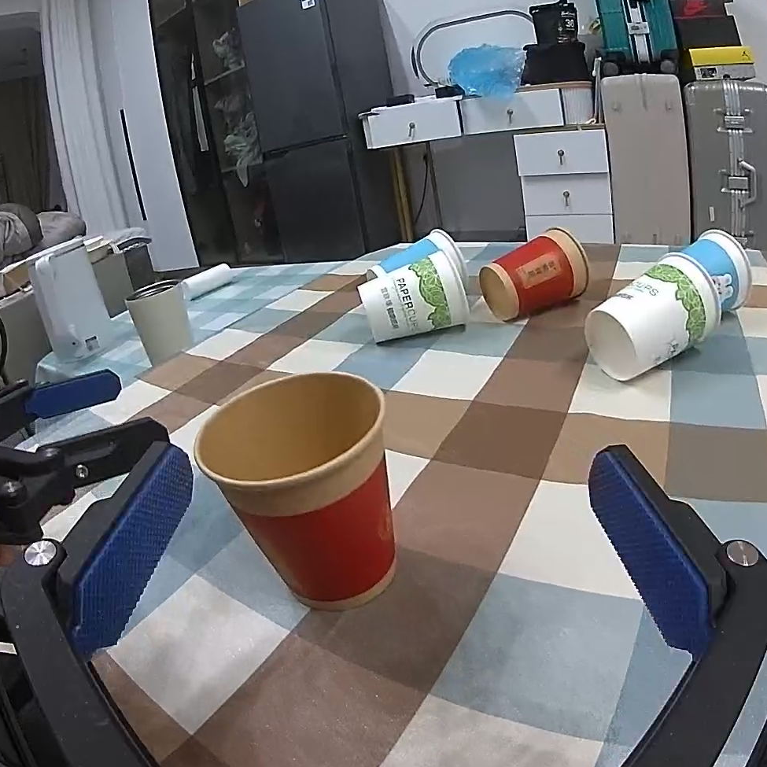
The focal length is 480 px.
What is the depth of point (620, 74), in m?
1.43
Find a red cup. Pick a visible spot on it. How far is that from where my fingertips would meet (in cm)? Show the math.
Where the fingertips would meet: pixel (394, 450), depth ≈ 12.9 cm
Red cup: pixel (545, 272), depth ≈ 40.9 cm
Ahead = object depth − fingertip depth = 40.9 − 12.9 = 28.0 cm
Right of the fingertips ≈ 13.5 cm
Down from the fingertips ≈ -7.6 cm
Distance = √(ahead² + right² + down²) = √(28.0² + 13.5² + (-7.6)²) = 32.0 cm
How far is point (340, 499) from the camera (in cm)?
15.1
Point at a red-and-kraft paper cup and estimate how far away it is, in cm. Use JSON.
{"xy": [296, 449], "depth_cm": 20.6}
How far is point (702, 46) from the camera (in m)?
1.27
